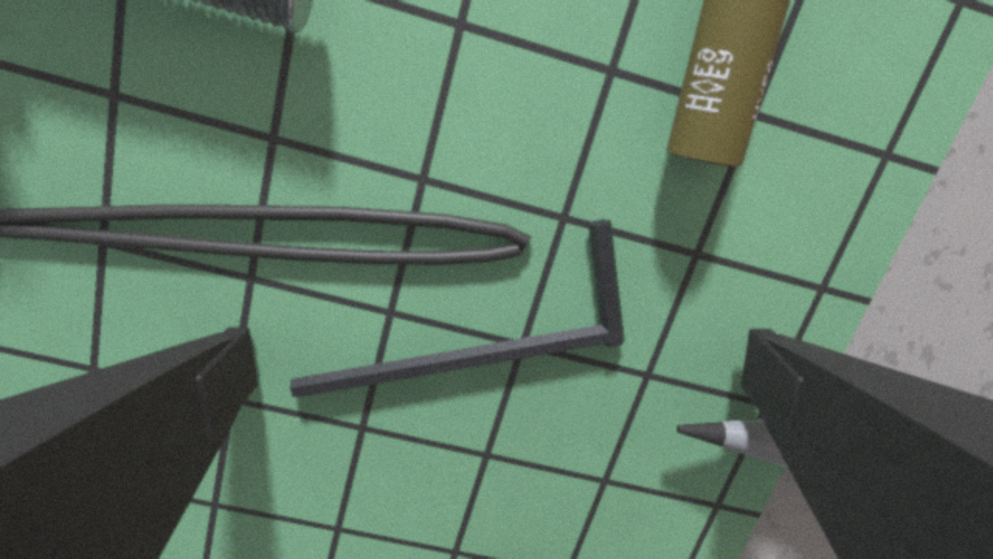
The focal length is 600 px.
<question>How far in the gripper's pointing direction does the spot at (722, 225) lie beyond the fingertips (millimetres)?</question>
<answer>Something like 5 mm.</answer>
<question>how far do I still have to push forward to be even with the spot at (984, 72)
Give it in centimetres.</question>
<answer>Something like 0.7 cm.</answer>
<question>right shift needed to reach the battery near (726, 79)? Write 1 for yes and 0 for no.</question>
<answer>1</answer>
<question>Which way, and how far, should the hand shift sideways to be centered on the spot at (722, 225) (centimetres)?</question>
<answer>Maybe 4.7 cm right.</answer>
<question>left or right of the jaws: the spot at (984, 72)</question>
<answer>Going by the photo, right.</answer>
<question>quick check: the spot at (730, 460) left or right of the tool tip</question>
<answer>Right, as far as I can tell.</answer>
